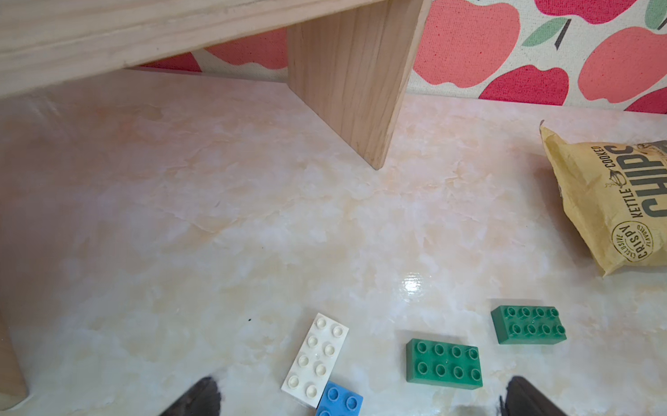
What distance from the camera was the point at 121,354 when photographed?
263 millimetres

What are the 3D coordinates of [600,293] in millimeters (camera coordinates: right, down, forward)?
(319, 95, 321)

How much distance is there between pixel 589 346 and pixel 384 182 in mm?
285

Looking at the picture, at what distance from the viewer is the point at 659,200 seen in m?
0.311

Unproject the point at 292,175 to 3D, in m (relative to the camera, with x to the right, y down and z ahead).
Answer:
(-0.049, -0.038, 0.388)

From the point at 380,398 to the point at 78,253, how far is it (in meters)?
0.309

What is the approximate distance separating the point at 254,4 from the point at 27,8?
0.091 m

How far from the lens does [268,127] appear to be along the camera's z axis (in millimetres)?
434

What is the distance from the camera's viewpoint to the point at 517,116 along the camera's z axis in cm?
50.7

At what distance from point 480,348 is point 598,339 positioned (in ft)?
0.460

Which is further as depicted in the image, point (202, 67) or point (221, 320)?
point (202, 67)

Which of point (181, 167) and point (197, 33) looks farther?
point (181, 167)

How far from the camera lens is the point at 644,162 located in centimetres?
33.8

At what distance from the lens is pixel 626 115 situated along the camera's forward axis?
21.38 inches

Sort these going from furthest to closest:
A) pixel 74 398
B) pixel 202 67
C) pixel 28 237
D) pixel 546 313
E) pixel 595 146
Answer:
pixel 202 67 > pixel 595 146 > pixel 28 237 > pixel 546 313 > pixel 74 398

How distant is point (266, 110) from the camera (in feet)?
1.491

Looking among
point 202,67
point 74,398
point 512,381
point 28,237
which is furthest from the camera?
point 202,67

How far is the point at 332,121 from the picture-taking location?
0.434 m

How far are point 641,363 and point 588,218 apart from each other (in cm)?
15.3

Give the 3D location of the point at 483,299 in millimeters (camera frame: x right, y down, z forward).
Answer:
(164, 94, 309)

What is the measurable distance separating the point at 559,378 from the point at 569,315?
0.235 ft

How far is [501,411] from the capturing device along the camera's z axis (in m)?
0.249

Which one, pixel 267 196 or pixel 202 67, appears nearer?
pixel 267 196
